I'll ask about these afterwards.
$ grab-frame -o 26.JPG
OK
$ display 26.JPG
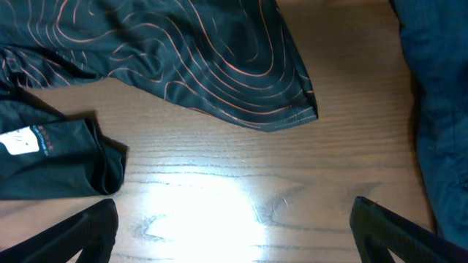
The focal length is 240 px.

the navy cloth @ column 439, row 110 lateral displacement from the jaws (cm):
18.0 right
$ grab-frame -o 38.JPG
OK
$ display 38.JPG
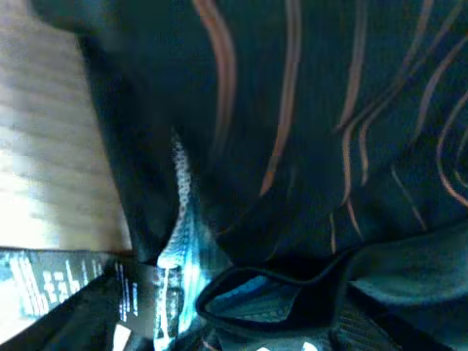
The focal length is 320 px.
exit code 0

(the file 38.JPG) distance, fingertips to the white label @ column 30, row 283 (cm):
5.7
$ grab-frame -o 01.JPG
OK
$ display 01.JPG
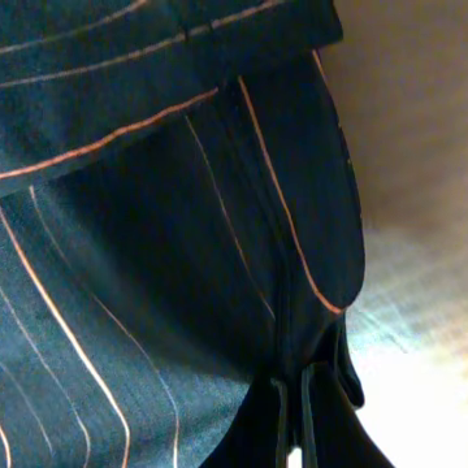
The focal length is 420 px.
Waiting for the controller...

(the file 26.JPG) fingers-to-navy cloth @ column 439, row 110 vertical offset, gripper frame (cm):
0.2 up
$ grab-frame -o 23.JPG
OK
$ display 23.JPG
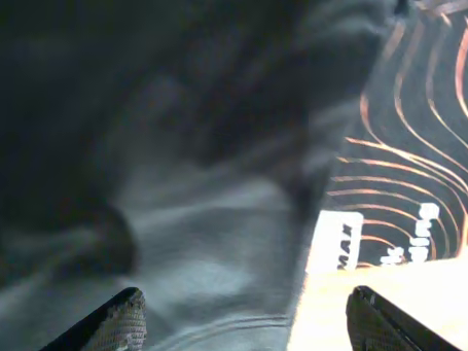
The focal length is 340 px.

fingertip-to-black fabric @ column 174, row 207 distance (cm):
3.9
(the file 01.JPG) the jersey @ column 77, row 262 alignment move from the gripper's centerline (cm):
4.5 left; 2.9 up
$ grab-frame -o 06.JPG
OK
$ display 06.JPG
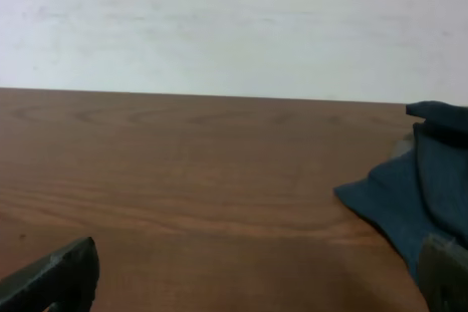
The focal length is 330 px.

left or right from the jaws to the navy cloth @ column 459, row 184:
right
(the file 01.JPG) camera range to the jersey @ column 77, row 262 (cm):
8.7
